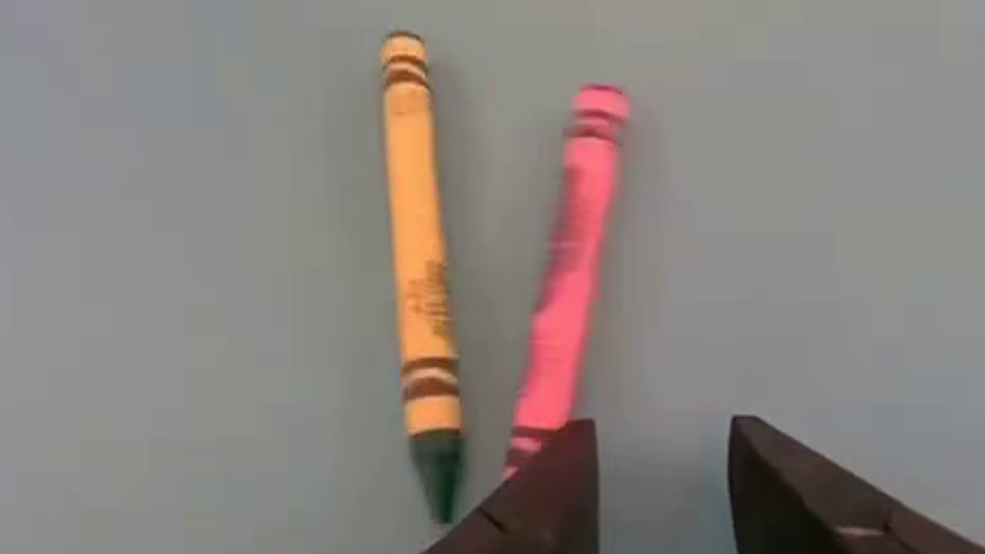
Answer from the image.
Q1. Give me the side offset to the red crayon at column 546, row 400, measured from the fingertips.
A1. Left by 1.7 centimetres.

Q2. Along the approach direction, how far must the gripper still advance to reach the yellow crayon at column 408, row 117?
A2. 3.2 centimetres.

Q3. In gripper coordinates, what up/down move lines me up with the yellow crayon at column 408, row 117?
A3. Up by 5.0 centimetres.

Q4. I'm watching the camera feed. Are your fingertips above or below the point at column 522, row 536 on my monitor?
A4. Above.

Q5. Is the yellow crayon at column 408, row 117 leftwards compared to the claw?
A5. Yes.

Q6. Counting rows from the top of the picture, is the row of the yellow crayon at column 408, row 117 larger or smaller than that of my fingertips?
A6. Smaller.

